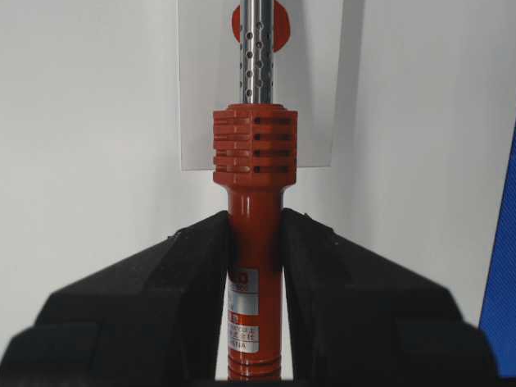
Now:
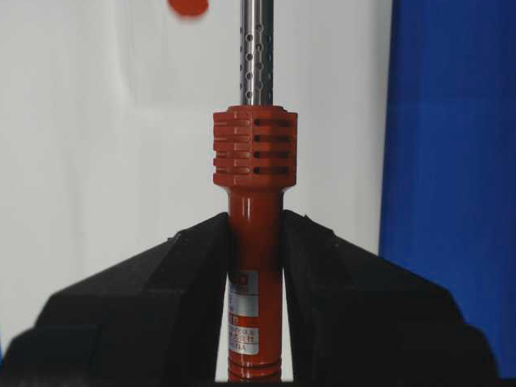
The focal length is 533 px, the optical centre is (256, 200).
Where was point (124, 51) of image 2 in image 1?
[169, 100]
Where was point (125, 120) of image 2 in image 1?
[167, 185]
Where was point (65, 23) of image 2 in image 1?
[94, 61]
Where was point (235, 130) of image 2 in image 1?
moved
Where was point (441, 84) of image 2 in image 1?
out of view
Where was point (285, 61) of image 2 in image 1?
[378, 113]
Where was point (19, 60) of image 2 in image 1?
[32, 108]
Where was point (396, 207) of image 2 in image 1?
[502, 293]
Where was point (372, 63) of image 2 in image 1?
[492, 116]
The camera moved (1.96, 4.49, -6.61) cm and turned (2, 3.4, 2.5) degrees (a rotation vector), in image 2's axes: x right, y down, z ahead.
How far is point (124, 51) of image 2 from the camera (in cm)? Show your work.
Same point in image 1: (169, 100)
Lens distortion: small
Without the rotation = (169, 100) rotated by (-2, -3.4, -2.5) degrees = (133, 123)
Disparity in y = 123 - 51 = 72 px
Pixels from centre = 123 - 200 = -77 px
Depth = (focal length * move down - pixels from centre * move ahead) / disparity = (533 * 4.49 - (-77) * (-6.61)) / 72 = (2393.17 - 508.97) / 72 = 1884.2 / 72 = 26.2 cm
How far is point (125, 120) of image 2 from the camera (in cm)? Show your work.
Same point in image 1: (167, 185)
Lens distortion: small
Without the rotation = (167, 185) rotated by (-2, -3.4, -2.5) degrees = (134, 208)
Disparity in y = 208 - 120 = 88 px
Pixels from centre = 208 - 200 = 8 px
Depth = (focal length * move down - pixels from centre * move ahead) / disparity = (533 * 4.49 - 8 * (-6.61)) / 88 = (2393.17 - (-52.88)) / 88 = 2446.05 / 88 = 27.8 cm
